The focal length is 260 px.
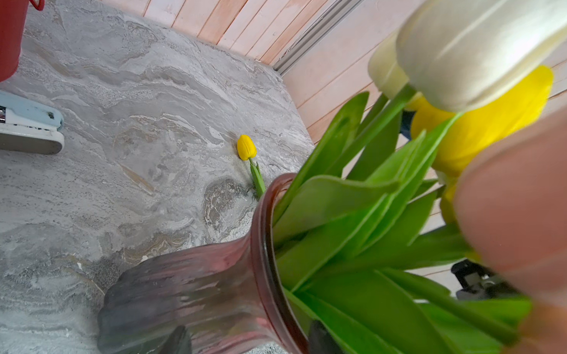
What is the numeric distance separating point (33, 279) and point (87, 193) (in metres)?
0.087

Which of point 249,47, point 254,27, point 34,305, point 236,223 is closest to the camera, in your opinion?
point 34,305

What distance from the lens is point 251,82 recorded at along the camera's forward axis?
0.649 meters

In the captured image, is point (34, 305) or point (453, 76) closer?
point (453, 76)

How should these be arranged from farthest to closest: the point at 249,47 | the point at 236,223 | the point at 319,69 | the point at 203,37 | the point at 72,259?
the point at 319,69
the point at 249,47
the point at 203,37
the point at 236,223
the point at 72,259

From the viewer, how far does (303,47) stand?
0.783 metres

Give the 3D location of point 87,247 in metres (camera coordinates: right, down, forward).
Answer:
(-0.192, 0.064, 0.226)

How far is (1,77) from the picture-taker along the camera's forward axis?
218mm

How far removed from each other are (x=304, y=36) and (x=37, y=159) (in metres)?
0.723

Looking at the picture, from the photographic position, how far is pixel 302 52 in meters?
0.791

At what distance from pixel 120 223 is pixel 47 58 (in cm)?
20.0

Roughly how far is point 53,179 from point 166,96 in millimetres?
213

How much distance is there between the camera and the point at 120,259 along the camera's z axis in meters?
0.245

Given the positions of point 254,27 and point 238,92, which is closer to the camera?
point 238,92

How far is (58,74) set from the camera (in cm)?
27.1

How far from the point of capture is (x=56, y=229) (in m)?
0.212

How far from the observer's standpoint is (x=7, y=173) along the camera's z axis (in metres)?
0.199

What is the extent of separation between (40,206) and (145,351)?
0.528 ft

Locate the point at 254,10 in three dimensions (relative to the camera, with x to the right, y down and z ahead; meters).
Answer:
(-0.069, -0.351, 0.592)

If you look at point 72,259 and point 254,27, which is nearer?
point 72,259

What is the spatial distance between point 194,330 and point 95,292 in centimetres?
14.0

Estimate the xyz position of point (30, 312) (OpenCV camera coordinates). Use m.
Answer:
(-0.202, 0.101, 0.177)

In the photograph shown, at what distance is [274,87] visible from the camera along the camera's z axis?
746 millimetres
